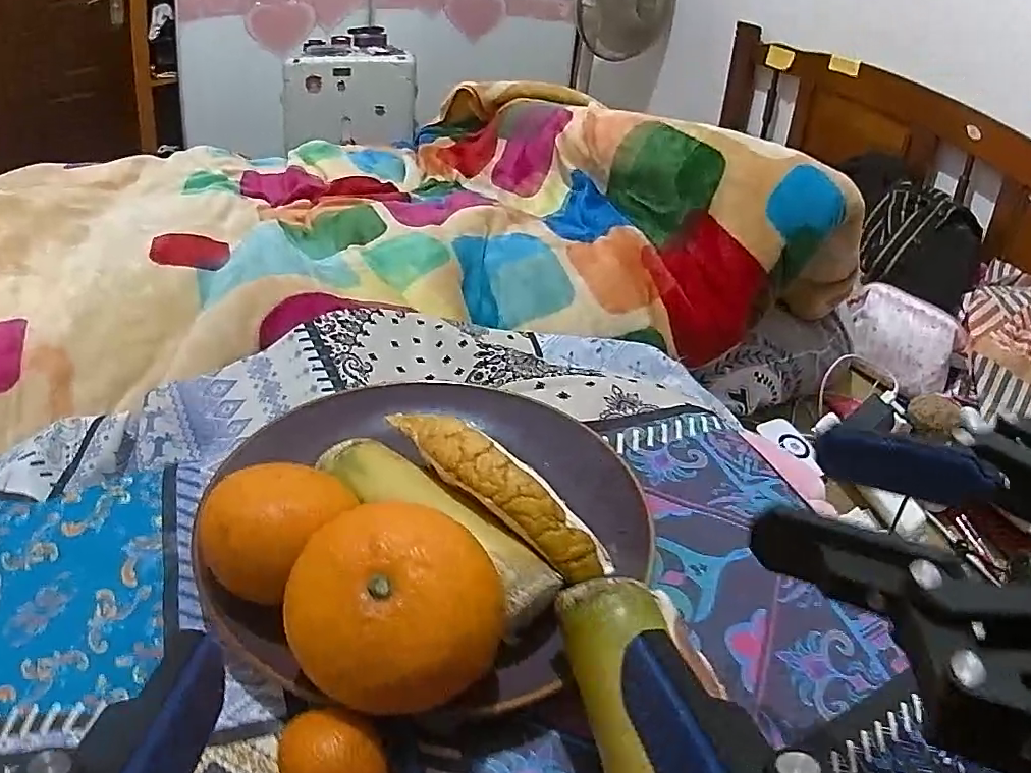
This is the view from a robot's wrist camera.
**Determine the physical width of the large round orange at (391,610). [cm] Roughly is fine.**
6 cm

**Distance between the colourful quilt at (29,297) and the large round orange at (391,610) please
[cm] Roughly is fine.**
53 cm

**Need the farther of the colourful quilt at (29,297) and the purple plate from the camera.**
The colourful quilt

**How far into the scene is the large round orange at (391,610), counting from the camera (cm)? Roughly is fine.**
17 cm

